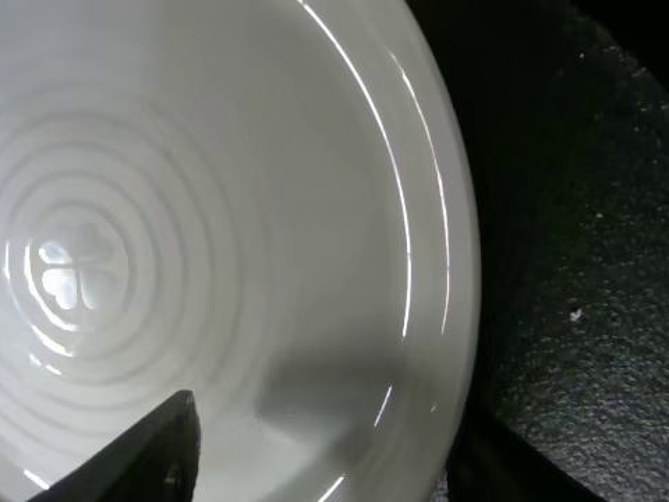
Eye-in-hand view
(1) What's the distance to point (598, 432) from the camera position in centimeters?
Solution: approximately 9.7 cm
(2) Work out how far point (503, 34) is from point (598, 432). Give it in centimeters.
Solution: approximately 8.6 cm
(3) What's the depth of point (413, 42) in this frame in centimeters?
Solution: approximately 9.4 cm
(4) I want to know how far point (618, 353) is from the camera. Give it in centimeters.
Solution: approximately 9.6 cm
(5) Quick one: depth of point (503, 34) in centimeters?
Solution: approximately 9.4 cm
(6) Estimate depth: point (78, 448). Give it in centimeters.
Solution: approximately 11.9 cm
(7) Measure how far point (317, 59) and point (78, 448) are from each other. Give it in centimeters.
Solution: approximately 11.8 cm
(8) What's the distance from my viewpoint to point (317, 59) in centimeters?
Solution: approximately 10.0 cm
